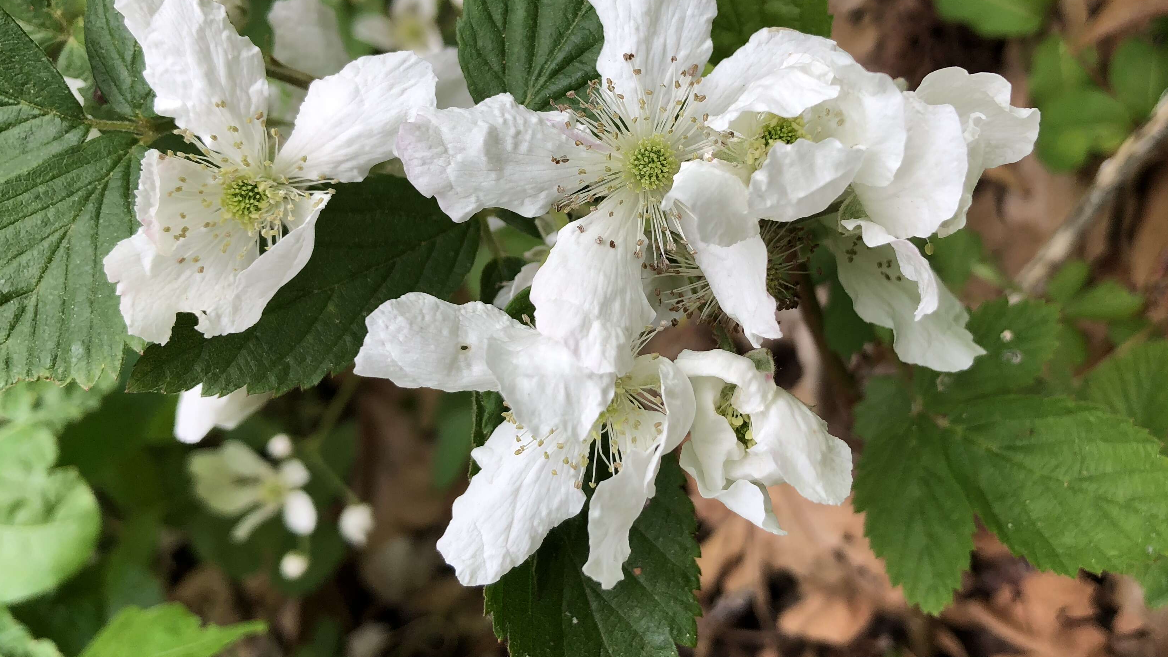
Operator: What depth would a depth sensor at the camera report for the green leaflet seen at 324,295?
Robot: 4.1 inches
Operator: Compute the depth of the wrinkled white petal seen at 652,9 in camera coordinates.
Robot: 3.8 inches
